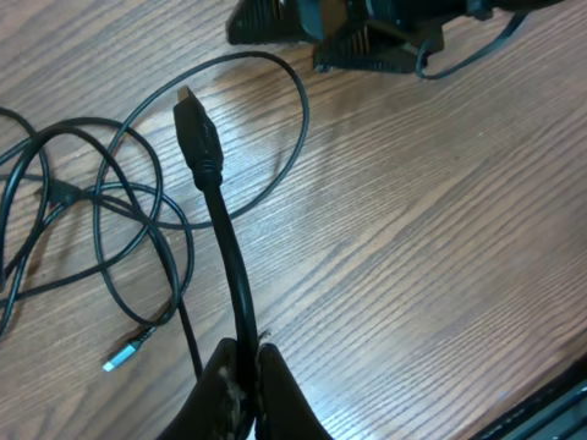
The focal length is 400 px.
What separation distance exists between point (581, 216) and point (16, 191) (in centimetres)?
49.1

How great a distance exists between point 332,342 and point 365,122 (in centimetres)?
18.8

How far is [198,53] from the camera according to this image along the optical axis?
1.034 ft

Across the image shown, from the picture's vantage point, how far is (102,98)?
0.296 m

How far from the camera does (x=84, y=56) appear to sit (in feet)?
0.964

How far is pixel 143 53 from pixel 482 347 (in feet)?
1.249

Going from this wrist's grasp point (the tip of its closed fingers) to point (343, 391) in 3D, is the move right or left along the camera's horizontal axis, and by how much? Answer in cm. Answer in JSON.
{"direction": "right", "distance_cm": 5.0}

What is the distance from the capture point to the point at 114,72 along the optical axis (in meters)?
0.299

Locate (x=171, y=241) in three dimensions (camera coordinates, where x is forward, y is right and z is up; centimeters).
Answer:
(30.5, -9.6, -1.7)

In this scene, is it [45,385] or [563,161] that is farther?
[563,161]

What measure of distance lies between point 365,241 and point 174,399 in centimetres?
19.9

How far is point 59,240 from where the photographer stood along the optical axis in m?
0.285

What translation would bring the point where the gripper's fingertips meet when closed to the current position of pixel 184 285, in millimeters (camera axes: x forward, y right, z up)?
(211, -76, -17)

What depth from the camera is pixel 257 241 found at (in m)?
0.321

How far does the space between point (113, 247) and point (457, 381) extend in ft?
1.024

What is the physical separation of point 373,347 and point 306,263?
0.092m

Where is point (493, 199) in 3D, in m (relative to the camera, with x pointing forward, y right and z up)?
(0.375, 0.179, 0.018)

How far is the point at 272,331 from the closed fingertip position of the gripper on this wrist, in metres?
0.234

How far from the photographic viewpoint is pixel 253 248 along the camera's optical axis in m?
0.320

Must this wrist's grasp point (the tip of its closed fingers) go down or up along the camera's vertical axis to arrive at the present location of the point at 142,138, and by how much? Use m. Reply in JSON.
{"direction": "up", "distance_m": 0.097}

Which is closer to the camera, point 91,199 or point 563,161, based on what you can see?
point 91,199

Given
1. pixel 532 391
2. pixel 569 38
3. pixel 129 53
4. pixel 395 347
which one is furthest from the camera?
pixel 569 38

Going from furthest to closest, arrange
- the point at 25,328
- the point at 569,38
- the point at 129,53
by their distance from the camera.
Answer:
1. the point at 569,38
2. the point at 129,53
3. the point at 25,328

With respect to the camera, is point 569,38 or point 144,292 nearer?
point 144,292

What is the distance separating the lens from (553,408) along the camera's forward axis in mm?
359

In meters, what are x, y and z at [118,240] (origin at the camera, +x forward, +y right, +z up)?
(0.295, -0.135, -0.016)

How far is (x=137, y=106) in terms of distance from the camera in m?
0.302
